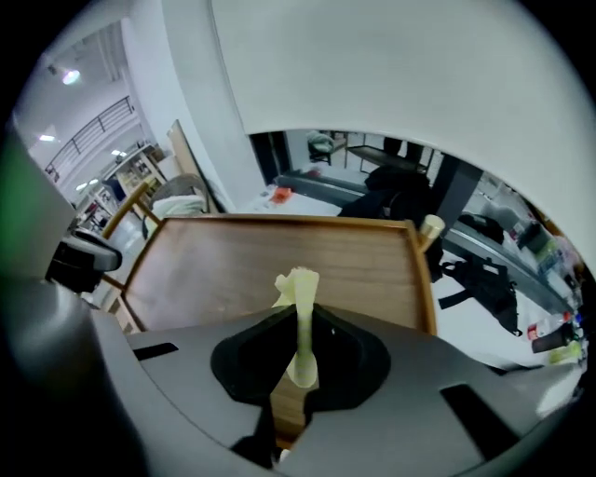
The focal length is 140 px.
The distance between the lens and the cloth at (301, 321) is 9 centimeters.
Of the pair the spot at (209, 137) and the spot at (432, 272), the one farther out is the spot at (209, 137).
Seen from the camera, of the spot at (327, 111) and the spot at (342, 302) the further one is the spot at (327, 111).
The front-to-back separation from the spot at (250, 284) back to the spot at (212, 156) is 36 centimeters.
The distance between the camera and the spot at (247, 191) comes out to 78 centimeters.
